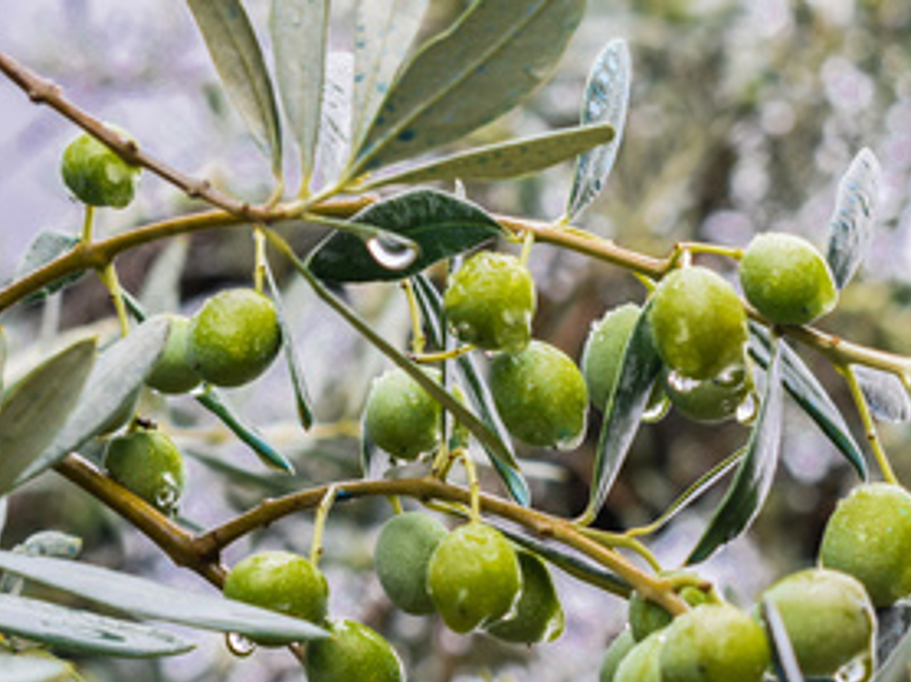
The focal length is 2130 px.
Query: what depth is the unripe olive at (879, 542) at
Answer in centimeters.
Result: It's 35.3 cm away.
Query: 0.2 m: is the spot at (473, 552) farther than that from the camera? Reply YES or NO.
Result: YES
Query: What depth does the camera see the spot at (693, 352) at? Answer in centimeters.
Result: Roughly 34.7 cm.
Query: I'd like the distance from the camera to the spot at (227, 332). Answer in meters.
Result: Depth: 0.388 m.
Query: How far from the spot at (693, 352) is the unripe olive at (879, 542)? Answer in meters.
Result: 0.045 m
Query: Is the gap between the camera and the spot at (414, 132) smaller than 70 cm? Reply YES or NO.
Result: YES
